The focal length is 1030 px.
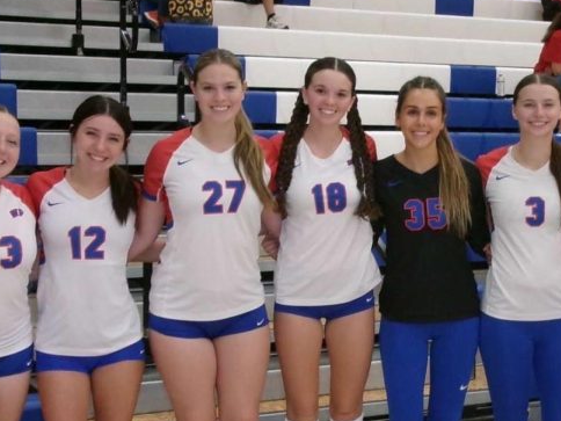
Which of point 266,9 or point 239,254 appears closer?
point 239,254

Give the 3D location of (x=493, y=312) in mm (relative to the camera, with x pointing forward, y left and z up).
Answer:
(2938, -616, -294)

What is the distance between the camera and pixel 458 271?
2.91 metres

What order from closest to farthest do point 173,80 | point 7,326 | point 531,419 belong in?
1. point 7,326
2. point 531,419
3. point 173,80

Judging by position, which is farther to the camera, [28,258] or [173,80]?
[173,80]

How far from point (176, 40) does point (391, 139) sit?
159 centimetres

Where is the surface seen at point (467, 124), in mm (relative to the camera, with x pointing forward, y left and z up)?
(6733, -1225, 559)

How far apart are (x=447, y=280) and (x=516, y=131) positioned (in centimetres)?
394

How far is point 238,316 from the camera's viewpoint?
2.88 metres

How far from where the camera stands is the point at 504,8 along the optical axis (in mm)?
8880

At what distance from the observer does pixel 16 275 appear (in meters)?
2.74

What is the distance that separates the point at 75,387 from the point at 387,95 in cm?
442

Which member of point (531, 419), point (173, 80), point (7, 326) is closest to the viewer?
point (7, 326)

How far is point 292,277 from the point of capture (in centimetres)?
292

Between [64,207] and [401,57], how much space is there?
4.97 metres

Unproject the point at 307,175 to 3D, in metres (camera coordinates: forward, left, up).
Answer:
(2.94, -0.08, 0.10)

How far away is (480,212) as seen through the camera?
300 cm

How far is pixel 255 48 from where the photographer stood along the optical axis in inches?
275

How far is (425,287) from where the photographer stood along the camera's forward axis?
9.51 ft

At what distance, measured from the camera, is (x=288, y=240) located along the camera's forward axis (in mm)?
2960

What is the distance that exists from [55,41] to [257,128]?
147 centimetres

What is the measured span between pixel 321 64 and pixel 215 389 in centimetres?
98
